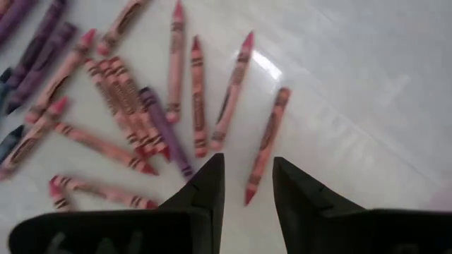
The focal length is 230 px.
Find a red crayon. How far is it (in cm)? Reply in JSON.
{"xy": [263, 144], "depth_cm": 17.0}
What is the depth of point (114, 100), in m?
0.181
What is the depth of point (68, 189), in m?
0.188
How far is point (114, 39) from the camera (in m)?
0.182
